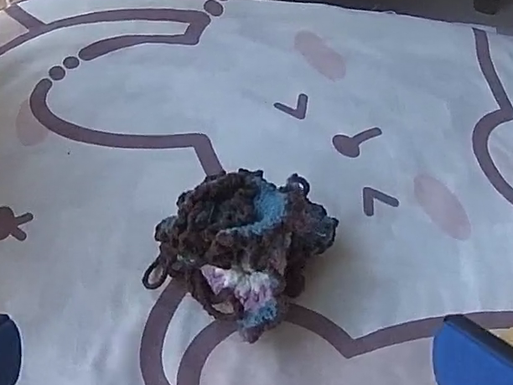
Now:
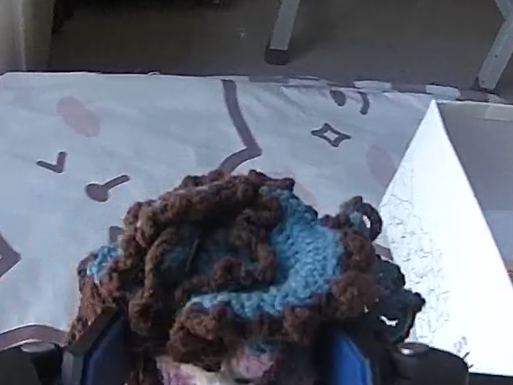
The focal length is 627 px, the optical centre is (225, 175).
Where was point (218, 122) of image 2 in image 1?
[471, 76]
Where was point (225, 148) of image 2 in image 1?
[480, 105]
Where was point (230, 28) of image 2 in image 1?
out of view
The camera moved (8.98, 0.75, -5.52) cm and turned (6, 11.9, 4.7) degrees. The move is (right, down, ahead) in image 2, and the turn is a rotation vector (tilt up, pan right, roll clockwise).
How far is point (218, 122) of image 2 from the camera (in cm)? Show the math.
Match in image 1: (471, 76)
Lens distortion: too large to triangulate
Depth by eye ≈ 53.1 cm
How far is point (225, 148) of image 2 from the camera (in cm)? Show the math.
Match in image 1: (480, 105)
Lens distortion: too large to triangulate
Depth by eye ≈ 51.7 cm
